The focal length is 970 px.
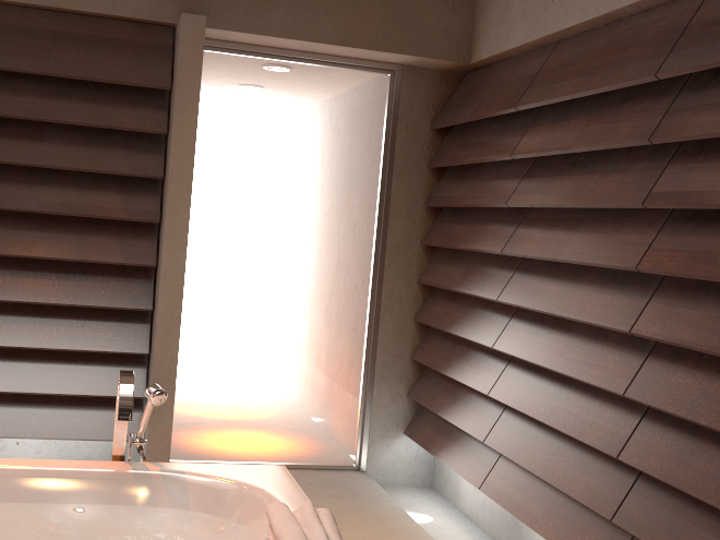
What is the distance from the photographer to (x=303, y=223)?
4.64 metres

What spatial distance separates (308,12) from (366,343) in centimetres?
160

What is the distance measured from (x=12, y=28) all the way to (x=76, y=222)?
2.76 feet

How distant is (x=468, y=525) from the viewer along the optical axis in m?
4.29

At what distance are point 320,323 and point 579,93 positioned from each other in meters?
1.89

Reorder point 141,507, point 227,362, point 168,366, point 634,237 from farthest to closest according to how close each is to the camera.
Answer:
point 227,362 > point 168,366 > point 634,237 > point 141,507

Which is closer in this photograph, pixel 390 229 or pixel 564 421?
pixel 564 421

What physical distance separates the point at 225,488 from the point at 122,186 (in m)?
1.96

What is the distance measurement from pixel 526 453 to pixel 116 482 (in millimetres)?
1596

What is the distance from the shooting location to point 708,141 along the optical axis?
2.76 m

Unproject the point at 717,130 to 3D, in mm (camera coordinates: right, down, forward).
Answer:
(937, -367, 2553)

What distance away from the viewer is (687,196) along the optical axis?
2673 millimetres

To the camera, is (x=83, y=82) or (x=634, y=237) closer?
(x=634, y=237)

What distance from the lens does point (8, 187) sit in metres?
3.98

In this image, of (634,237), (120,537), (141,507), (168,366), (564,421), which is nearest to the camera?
(120,537)

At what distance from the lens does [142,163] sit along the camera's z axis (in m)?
4.09

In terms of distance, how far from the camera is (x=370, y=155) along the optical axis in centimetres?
470

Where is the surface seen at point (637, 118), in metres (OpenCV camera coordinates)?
(0.86, -0.47, 3.02)

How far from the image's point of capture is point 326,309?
4.70m

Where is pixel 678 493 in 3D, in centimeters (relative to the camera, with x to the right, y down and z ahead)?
(89, 63, 274)

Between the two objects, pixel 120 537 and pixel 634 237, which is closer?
pixel 120 537

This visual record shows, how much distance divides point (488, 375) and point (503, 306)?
0.96 ft

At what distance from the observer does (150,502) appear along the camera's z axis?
2.55m
